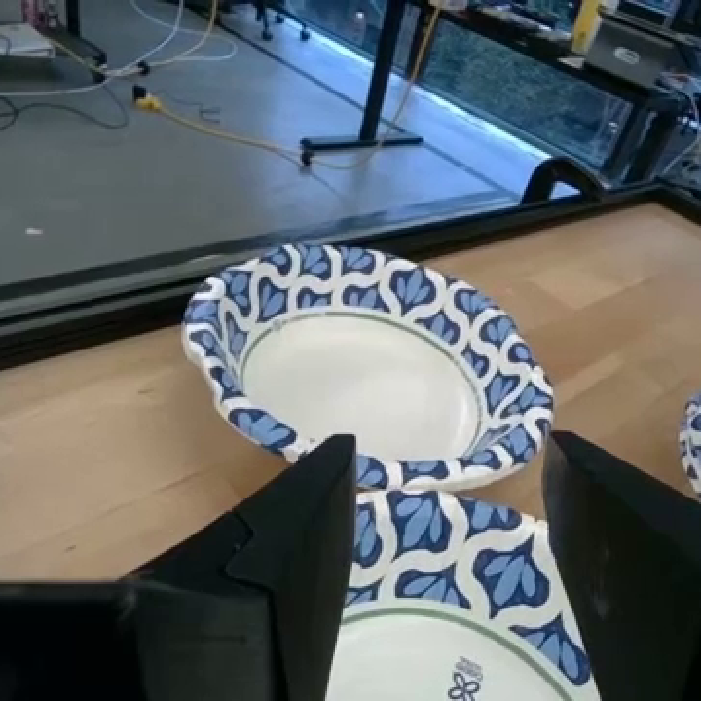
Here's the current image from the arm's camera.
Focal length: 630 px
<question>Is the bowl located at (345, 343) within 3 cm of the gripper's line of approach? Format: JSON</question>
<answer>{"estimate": false}</answer>
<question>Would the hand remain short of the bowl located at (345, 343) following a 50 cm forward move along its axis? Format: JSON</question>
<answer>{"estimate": false}</answer>
